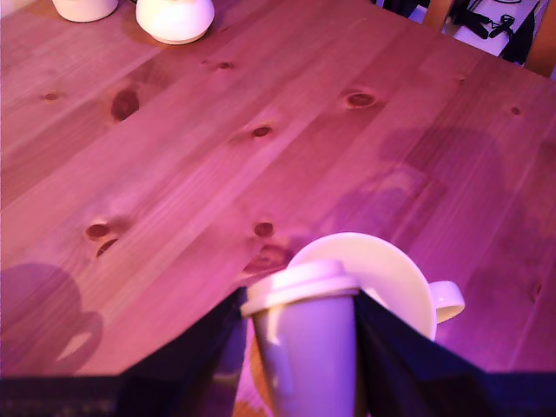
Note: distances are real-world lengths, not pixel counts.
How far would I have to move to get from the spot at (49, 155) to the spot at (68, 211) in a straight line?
6.4 centimeters.
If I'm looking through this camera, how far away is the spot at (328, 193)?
33.0 centimeters.
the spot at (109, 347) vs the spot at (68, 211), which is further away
The spot at (68, 211).
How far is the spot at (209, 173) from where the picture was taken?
33.6 centimeters.
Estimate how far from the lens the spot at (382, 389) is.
9.5 centimeters.
